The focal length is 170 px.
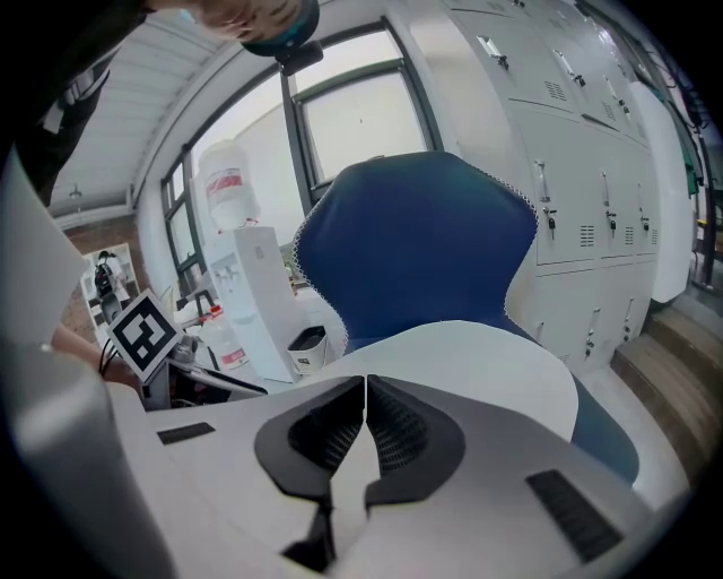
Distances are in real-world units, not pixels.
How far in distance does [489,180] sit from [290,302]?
1054 millimetres

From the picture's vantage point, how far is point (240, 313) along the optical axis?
78.7 centimetres

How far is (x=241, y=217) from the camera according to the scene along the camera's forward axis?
2.464ft

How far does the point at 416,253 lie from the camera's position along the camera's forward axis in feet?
1.053

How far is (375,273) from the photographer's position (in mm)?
335

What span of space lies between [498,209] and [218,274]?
113.6cm

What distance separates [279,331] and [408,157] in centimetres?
94.2

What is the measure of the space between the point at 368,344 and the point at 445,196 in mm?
352

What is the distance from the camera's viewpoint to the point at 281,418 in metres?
0.054

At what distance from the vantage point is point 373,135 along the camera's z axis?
941 mm

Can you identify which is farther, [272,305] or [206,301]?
[206,301]

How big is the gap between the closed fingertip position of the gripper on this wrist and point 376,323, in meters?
0.264

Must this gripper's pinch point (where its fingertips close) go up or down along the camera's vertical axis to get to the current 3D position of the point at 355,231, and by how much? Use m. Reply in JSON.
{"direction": "up", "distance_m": 0.171}

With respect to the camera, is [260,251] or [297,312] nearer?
[260,251]

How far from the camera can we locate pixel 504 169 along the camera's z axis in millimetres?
361

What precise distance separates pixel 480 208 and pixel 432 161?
0.515 feet

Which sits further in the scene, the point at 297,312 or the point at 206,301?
the point at 206,301

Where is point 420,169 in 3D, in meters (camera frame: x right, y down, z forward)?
(0.121, -0.267, 0.317)

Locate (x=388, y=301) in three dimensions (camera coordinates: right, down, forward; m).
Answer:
(0.047, 0.021, 0.350)

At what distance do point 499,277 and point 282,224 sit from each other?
60.35 inches

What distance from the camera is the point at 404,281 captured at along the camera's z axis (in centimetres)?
33.6

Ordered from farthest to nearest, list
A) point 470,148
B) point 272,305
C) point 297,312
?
point 297,312
point 272,305
point 470,148

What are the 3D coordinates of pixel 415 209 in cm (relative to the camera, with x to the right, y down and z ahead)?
(9.8, -16.1, 31.1)

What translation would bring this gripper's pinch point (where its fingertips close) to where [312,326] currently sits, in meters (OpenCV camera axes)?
(-0.356, 0.187, 1.024)

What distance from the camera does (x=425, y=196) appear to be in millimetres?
307

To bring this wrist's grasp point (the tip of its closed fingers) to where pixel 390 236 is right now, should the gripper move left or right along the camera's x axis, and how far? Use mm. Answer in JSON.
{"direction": "right", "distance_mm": 56}

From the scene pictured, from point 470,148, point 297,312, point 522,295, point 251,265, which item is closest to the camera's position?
point 522,295
